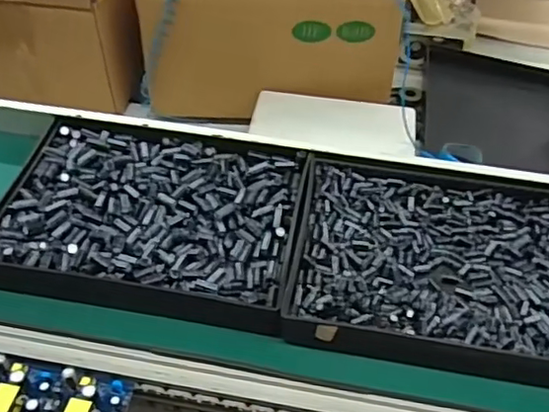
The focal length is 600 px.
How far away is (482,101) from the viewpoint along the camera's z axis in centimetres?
79.1

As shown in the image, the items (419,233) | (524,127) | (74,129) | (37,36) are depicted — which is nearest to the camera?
(419,233)

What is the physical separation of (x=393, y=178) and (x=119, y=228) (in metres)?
0.226

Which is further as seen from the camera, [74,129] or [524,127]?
[524,127]

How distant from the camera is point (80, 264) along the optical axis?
16.78 inches

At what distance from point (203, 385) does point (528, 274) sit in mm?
252

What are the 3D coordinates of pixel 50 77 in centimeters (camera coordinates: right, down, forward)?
(-27.4, -15.7, 73.1)

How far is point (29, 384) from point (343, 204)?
26.4 cm

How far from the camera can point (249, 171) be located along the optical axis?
498 millimetres

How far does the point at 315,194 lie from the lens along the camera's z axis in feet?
1.588

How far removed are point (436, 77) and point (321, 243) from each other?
44.7 centimetres

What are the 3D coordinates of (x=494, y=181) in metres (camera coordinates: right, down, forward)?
(0.180, -0.020, 0.492)

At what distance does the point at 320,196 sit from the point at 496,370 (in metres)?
0.184

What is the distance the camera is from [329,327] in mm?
392

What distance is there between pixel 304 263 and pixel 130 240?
0.135m

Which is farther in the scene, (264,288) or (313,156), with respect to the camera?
(313,156)

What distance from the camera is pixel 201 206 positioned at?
479 mm

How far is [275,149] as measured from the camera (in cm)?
50.8

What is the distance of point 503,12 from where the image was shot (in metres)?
1.007

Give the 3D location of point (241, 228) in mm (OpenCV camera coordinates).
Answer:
(-26, 18, 469)

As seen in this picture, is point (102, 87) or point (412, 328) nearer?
point (412, 328)

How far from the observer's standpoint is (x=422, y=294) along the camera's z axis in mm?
429

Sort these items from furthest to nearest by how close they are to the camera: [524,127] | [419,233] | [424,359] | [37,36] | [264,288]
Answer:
[524,127], [37,36], [419,233], [264,288], [424,359]
